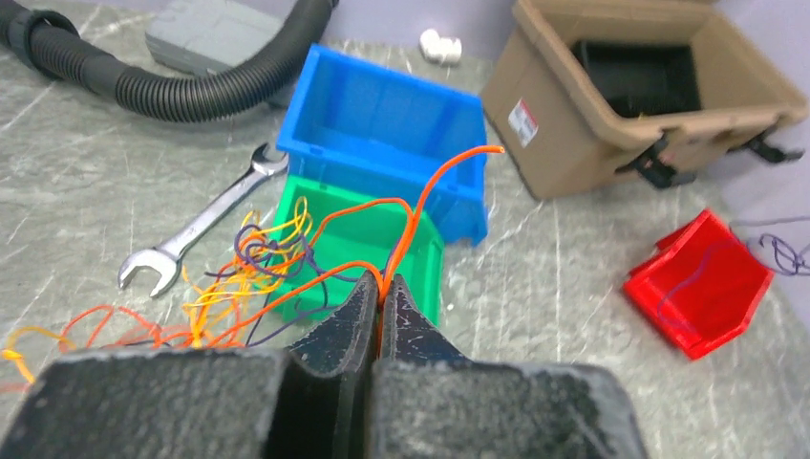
For someone behind the camera facing the same way, is the wrench at (161, 257) on their right-hand side? Return JSON. Answer: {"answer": "no"}
Right or left: which direction should I push the wrench at (161, 257) to close its gap with the photo's centre line? Return JSON. Answer: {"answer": "right"}
Someone sees this photo reflected in a mirror. Which half, left or right, should they look at to find the red bin at (698, 286)? Return JSON. Answer: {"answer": "left"}
Turning the camera which way, right or left, would succeed in moving the red bin at (698, 286) toward the centre of the frame? Return JSON. Answer: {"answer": "right"}
